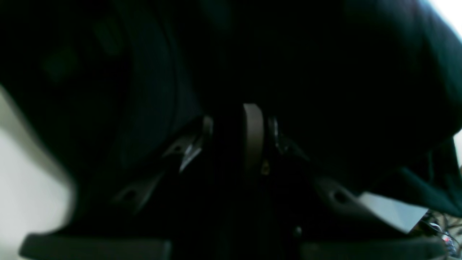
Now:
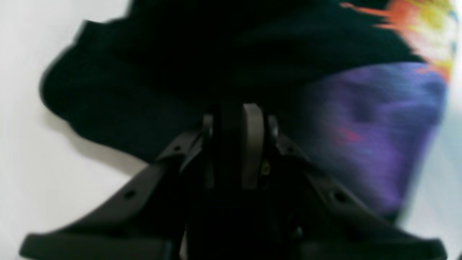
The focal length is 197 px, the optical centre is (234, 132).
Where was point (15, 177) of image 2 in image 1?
out of view
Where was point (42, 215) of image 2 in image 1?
out of view
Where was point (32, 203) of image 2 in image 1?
out of view
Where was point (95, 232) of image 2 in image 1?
on the gripper
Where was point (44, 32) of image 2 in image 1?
out of view
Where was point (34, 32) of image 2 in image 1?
out of view
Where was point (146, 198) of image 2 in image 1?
on the gripper
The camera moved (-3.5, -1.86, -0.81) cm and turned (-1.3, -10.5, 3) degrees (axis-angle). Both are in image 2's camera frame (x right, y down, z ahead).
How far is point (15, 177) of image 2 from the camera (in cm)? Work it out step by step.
Same point in image 1: out of view, so can't triangulate
Depth: about 18.1 cm
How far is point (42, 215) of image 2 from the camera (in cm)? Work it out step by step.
Same point in image 1: out of view, so can't triangulate
Depth: about 17.2 cm
